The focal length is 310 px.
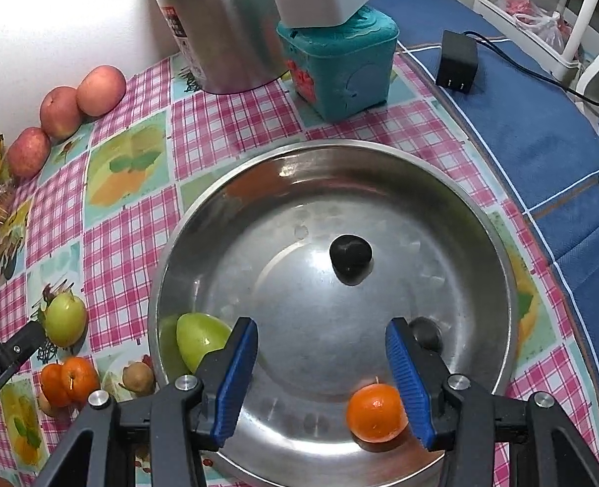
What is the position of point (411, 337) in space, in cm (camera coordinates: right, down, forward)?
(3.9, 3.3, 9.7)

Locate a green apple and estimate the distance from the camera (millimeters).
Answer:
(202, 339), 171 millimeters

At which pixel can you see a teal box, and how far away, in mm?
(341, 65), 194 mm

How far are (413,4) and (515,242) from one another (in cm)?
39.1

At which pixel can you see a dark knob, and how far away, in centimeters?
[351,256], 19.1 centimeters

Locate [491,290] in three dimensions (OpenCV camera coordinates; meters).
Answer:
(0.121, 0.030, 0.163)

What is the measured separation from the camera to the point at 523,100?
0.781ft

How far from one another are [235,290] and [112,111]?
331 mm

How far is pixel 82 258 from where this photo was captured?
0.252m

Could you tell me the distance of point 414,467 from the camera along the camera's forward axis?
0.129 m

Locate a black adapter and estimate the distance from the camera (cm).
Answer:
(457, 60), 22.1 cm

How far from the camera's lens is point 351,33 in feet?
0.585

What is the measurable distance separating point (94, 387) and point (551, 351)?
0.362m

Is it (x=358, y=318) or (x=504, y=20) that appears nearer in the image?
(x=358, y=318)

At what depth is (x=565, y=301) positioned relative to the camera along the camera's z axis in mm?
165

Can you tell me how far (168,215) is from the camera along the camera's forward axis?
0.250 metres

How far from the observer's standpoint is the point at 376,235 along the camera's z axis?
0.212 metres

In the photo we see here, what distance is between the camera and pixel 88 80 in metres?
0.288

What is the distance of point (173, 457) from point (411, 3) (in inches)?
21.18

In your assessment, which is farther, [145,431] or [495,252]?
[495,252]

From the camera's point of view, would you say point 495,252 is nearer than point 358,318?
Yes

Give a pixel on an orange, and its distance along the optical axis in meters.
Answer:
[376, 412], 0.144 meters

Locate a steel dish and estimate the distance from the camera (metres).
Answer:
(469, 224), 0.176 metres
